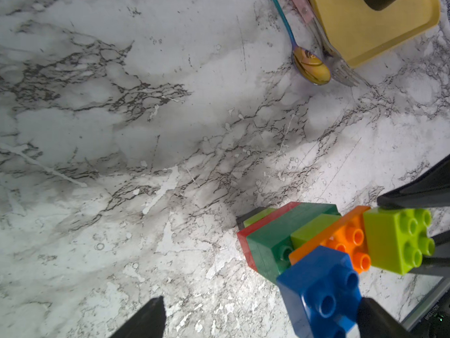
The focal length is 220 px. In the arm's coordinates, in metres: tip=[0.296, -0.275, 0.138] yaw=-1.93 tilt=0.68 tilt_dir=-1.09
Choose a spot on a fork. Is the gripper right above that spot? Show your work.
Fork: pixel (342, 70)
Going straight down, the gripper lands at: (193, 245)
Offset right in the image ≈ 0.180 m
Offset up in the image ≈ 0.189 m
Image right, in the arm's axes = (cos(yaw), sin(yaw)) = (cos(-1.93), sin(-1.93)) = (-0.352, -0.936)
Image up, in the arm's axes = (-sin(yaw), cos(yaw)) = (0.936, -0.352)
Move = offset right * image right + offset up * image up = 0.180 * (-0.352, -0.936) + 0.189 * (0.936, -0.352) = (0.114, -0.235) m
New position = tip + move = (0.296, -0.275) + (0.114, -0.235) = (0.410, -0.510) m
Length of the move = sqrt(0.114^2 + (-0.235)^2) = 0.261 m
Lined up (within 0.02 m)? 0.261 >= 0.02, so no
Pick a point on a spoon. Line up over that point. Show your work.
Spoon: pixel (309, 62)
Going straight down, the gripper lands at: (193, 245)
Offset right in the image ≈ 0.125 m
Offset up in the image ≈ 0.184 m
Image right, in the arm's axes = (cos(yaw), sin(yaw)) = (cos(-1.93), sin(-1.93)) = (-0.352, -0.936)
Image up, in the arm's axes = (-sin(yaw), cos(yaw)) = (0.936, -0.352)
Move = offset right * image right + offset up * image up = 0.125 * (-0.352, -0.936) + 0.184 * (0.936, -0.352) = (0.128, -0.182) m
New position = tip + move = (0.296, -0.275) + (0.128, -0.182) = (0.424, -0.457) m
Length of the move = sqrt(0.128^2 + (-0.182)^2) = 0.223 m
Lined up before the move (within 0.02 m)? 0.223 >= 0.02, so no
